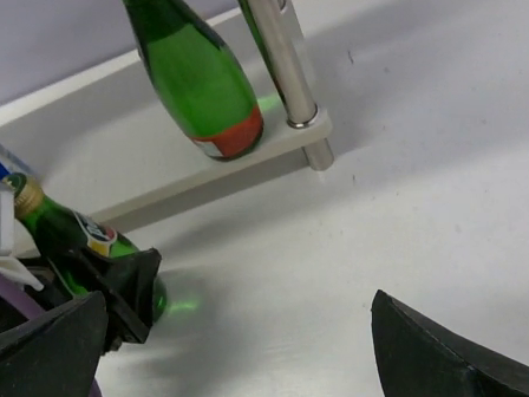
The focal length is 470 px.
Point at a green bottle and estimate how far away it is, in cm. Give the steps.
Location: (200, 82)
Edge pixels: (149, 74), (217, 35)
Apparent size = √((217 - 149)² + (74 - 35)²) = 78 px
Physical size ≈ 5.5 cm
Depth = focal length × physical size / apparent size = 470 × 5.5 / 78 = 33.1 cm
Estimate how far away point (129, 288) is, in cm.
34.1
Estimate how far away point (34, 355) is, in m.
0.104
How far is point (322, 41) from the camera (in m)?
0.521
